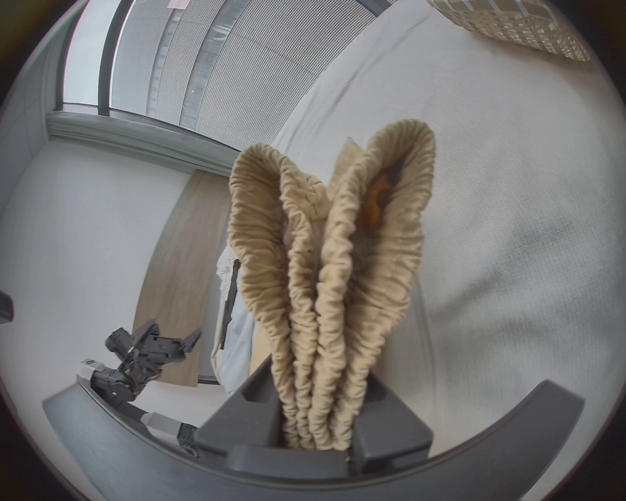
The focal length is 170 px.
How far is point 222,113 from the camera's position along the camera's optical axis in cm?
92.9

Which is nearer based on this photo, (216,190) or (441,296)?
(441,296)

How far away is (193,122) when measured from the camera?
0.943 metres

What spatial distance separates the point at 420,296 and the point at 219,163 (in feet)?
4.972

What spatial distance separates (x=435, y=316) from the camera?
9.9 cm

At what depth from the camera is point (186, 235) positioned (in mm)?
945

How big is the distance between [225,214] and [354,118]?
1.150 m

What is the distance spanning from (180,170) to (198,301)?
3.678 feet

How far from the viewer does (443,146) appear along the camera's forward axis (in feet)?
0.366

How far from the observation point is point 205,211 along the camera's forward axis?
1073mm

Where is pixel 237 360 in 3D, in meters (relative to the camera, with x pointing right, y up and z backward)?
(-0.183, -0.270, -0.354)

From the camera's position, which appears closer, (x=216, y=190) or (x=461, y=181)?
(x=461, y=181)

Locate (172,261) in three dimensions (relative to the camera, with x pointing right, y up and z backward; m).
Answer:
(-0.834, -0.061, -0.840)

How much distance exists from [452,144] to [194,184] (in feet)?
4.912

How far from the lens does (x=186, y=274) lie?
0.858m

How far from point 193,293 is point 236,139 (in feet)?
3.841

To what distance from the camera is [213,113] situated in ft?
3.022

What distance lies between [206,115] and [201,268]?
112.4 cm

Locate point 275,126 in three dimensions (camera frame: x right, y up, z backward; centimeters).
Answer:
(-27.0, 92.7, -106.6)

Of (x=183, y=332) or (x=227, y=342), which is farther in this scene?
(x=183, y=332)

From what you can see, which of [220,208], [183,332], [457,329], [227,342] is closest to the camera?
[457,329]

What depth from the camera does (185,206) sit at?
39.57 inches

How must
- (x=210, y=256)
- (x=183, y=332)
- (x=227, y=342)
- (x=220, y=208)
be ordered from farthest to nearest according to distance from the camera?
(x=220, y=208) → (x=210, y=256) → (x=183, y=332) → (x=227, y=342)
